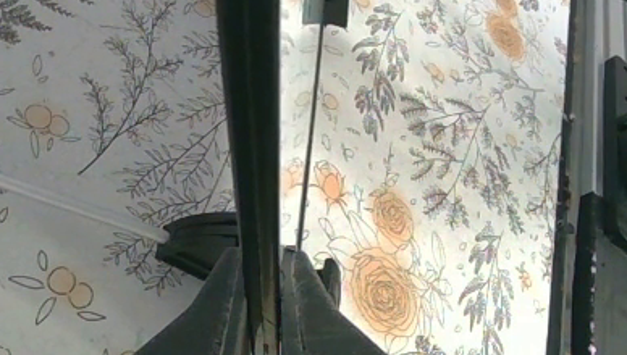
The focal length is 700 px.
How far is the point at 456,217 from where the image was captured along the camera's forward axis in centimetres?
37.0

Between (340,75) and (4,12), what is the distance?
0.168 m

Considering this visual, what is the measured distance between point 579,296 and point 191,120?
257 mm

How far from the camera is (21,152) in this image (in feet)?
0.764

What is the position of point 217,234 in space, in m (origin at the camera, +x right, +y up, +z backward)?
(-0.035, -0.020, -0.247)

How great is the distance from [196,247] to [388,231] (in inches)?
4.53

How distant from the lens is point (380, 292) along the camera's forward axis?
0.311 m

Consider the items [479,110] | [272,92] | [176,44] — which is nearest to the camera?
[272,92]

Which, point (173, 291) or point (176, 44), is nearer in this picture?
point (173, 291)

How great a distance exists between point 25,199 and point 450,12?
0.322 m

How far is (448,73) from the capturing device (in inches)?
16.86

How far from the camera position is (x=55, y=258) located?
22.5cm

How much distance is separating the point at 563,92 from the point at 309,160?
10.90 inches

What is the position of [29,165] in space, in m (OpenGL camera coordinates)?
(-0.097, 0.004, -0.232)

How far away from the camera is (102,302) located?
22.8 centimetres

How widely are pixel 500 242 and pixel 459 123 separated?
7.4 centimetres

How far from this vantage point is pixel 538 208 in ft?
1.397

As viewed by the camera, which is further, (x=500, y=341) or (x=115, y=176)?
(x=500, y=341)

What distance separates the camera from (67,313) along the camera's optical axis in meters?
0.219

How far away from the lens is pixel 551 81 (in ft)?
1.680

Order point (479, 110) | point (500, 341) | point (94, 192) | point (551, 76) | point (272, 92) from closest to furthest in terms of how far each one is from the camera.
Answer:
1. point (272, 92)
2. point (94, 192)
3. point (500, 341)
4. point (479, 110)
5. point (551, 76)

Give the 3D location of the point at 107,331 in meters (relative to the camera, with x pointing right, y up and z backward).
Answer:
(-0.068, -0.051, -0.225)

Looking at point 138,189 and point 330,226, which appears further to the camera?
point 330,226
